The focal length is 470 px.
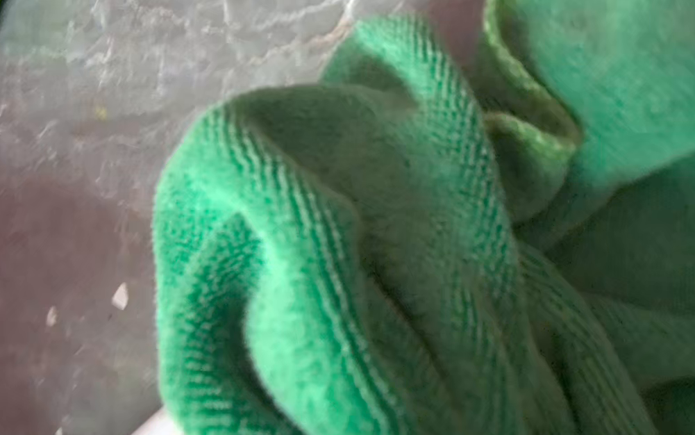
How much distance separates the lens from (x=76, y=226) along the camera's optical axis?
0.739 feet

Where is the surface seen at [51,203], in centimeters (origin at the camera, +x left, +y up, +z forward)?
(12.6, 0.8, 23.8)

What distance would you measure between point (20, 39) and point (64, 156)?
0.077 meters

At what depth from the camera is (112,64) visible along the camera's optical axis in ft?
0.706

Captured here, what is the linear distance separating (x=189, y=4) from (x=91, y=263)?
0.345 ft

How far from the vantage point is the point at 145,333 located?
0.193 metres

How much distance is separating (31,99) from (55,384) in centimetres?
12.4

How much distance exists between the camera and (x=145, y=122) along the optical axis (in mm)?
199

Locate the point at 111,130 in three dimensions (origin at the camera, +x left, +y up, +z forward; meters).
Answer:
(0.093, 0.034, 0.213)

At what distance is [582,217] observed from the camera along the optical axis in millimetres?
87

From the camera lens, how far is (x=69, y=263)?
22.6 cm

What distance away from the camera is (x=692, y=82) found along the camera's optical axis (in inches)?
2.68

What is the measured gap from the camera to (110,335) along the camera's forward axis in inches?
8.10

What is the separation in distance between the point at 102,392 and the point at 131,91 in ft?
0.359

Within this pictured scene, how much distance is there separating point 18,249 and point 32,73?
0.256 feet

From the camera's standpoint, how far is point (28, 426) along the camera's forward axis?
239mm

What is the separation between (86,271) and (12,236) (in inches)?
2.54

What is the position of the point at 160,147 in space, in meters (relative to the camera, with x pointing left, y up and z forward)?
(0.067, 0.026, 0.192)
